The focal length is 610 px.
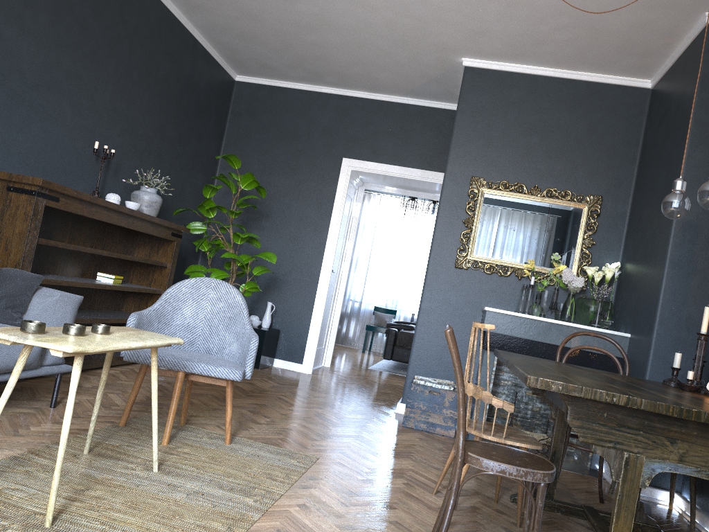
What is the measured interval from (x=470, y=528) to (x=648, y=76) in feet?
12.8

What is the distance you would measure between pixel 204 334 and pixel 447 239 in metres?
2.47

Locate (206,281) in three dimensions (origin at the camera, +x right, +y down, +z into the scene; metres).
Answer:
(-0.81, 0.03, 3.35)

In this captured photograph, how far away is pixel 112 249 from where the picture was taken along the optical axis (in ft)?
16.2

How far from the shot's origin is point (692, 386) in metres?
2.76

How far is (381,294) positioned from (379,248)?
0.82m

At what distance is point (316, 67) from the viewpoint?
6008mm

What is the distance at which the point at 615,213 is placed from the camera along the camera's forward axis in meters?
4.89

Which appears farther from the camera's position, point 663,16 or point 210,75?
point 210,75

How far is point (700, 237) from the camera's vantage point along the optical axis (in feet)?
12.3

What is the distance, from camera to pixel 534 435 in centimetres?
453

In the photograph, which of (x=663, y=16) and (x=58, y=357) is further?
(x=663, y=16)

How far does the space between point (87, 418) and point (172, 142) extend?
3.22m

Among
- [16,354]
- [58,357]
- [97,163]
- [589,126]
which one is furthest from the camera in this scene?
[589,126]

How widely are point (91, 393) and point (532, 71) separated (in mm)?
4098

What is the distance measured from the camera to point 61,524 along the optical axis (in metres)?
1.87

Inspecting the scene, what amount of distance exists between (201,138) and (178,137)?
47 centimetres

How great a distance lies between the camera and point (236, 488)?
2477mm

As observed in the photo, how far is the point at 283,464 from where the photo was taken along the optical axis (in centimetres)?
294

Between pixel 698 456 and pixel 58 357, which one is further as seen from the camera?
pixel 58 357

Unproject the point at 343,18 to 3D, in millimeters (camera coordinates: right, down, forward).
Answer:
(-90, -2028, 4837)

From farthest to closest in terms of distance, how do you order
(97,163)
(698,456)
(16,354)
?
1. (97,163)
2. (16,354)
3. (698,456)

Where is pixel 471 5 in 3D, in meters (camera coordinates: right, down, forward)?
(0.82, -1.87, 4.27)
